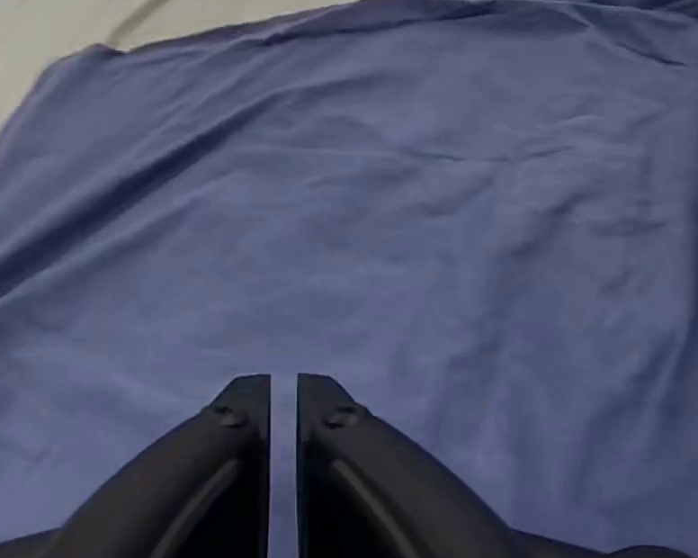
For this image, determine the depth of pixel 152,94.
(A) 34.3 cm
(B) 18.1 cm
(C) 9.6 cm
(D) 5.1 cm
A
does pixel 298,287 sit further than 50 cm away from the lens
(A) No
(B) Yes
A
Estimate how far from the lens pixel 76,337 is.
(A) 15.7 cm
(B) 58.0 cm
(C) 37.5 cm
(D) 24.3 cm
D
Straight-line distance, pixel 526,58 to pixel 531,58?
0.3 cm.
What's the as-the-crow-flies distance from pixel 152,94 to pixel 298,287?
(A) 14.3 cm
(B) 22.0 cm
B
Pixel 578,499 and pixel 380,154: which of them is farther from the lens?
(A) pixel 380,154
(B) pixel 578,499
A
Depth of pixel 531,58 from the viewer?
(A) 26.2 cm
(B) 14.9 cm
A
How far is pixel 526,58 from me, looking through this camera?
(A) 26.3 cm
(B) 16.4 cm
A
